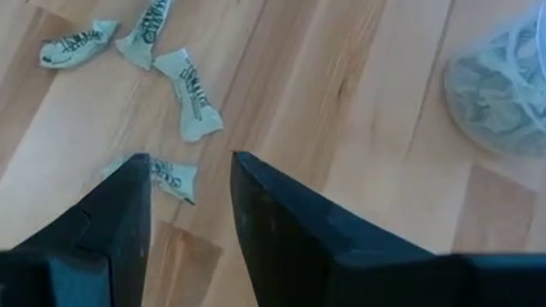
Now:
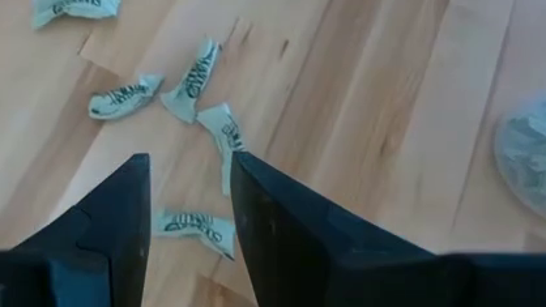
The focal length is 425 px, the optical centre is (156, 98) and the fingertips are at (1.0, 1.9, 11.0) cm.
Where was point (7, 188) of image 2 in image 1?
out of view
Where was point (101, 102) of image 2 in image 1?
[53, 50]
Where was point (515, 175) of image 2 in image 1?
[463, 111]
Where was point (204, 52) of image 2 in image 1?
out of view
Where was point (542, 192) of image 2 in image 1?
[486, 126]
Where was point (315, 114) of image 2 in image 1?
[274, 57]
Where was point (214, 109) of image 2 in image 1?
[172, 54]
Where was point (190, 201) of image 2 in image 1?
[149, 148]
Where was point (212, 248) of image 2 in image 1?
[171, 193]
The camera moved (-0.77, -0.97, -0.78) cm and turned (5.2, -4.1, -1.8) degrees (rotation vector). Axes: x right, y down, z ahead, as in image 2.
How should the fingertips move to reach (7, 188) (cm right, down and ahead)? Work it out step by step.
In image 1: out of view, so can't triangulate
Depth by eye ≈ 25.2 cm
Right of the camera = (x - centre x) * depth / focal length = (7 - 156) * 25.2 / 425 = -8.8 cm
Down from the camera = (y - centre y) * depth / focal length = (188 - 98) * 25.2 / 425 = 5.3 cm
From the fingertips = (right, down, depth) - fingertips = (-8.8, 5.3, 25.2) - (1.0, 1.9, 11.0) = (-9.8, 3.4, 14.2) cm
Between the fingers? no
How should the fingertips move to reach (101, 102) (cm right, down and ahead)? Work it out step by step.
In image 1: (53, 50)
Lens distortion: small
Without the rotation = (53, 50) rotated by (-5.2, 4.1, 1.8) degrees = (86, 87)
Shift in x = 86 - 101 = -15 px
Pixels from centre = 86 - 156 = -70 px
Depth = (focal length * move right - pixels from centre * move ahead) / shift = (425 * (-0.77) - (-70) * (-0.78)) / (-15) = (-327.25 - 54.6) / (-15) = -381.85 / (-15) = 25.5 cm
Right of the camera = (x - centre x) * depth / focal length = (101 - 156) * 25.5 / 425 = -3.3 cm
Down from the camera = (y - centre y) * depth / focal length = (102 - 98) * 25.5 / 425 = 0.2 cm
From the fingertips = (right, down, depth) - fingertips = (-3.3, 0.2, 25.5) - (1.0, 1.9, 11.0) = (-4.3, -1.7, 14.5) cm
Between the fingers? no
